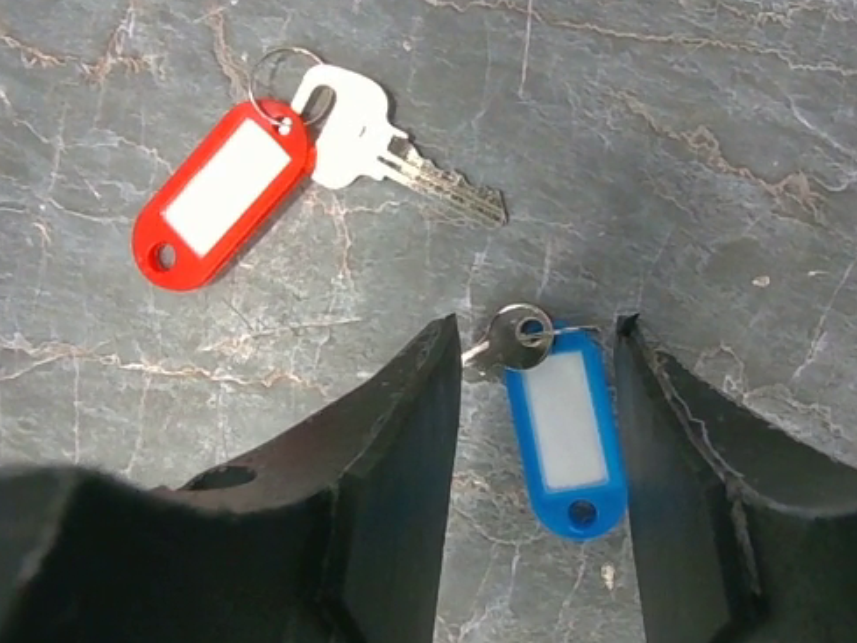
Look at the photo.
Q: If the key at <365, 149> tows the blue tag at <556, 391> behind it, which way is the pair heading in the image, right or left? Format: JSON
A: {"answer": "left"}
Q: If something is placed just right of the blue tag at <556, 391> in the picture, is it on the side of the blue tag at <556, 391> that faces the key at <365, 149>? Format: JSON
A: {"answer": "no"}
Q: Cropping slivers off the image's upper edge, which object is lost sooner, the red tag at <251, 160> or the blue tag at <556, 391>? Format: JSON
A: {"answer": "the red tag"}
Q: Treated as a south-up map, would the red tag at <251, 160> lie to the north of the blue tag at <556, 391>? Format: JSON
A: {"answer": "no"}
